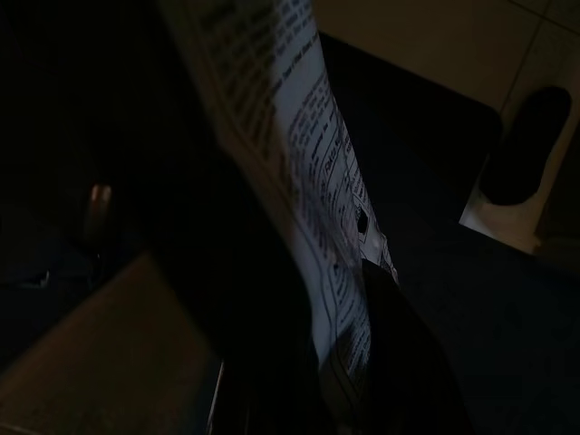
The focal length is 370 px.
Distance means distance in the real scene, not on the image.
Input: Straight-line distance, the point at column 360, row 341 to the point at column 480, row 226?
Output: Best guess: 627 mm.
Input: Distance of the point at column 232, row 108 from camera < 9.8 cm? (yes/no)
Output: Yes.
